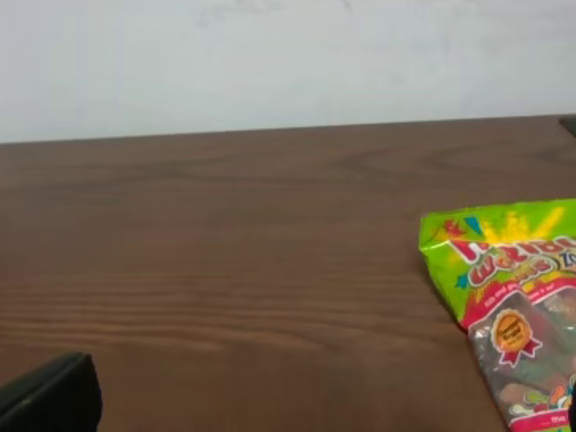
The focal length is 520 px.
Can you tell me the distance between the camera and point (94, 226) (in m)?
0.494

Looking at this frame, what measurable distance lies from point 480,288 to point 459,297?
14 millimetres

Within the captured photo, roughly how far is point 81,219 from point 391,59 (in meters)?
0.369

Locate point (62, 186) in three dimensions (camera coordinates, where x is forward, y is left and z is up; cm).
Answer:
(57.9, 24.3, 3.2)

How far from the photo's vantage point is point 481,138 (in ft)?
1.758

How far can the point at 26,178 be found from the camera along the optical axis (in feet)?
1.998

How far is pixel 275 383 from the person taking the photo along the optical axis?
0.305 m

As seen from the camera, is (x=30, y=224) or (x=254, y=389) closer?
(x=254, y=389)

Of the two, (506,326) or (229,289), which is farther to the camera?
(229,289)

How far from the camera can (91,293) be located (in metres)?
0.406

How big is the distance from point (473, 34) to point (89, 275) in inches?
17.90

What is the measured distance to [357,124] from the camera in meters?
0.613

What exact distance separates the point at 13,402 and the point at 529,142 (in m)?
0.538

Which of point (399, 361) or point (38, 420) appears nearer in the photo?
point (38, 420)

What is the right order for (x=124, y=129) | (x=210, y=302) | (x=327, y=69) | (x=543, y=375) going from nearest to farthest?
(x=543, y=375), (x=210, y=302), (x=327, y=69), (x=124, y=129)

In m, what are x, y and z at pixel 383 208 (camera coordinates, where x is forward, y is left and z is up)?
(0.449, -0.084, 0.006)

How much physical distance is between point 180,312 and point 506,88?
442mm

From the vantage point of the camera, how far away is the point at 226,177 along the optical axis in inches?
21.40

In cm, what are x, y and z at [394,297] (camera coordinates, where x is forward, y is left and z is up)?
(35.1, -7.3, -5.6)

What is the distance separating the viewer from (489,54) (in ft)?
1.824

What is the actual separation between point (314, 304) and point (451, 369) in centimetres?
10.3

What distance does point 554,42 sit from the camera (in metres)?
0.536

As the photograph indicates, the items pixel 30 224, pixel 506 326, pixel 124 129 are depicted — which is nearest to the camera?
pixel 506 326
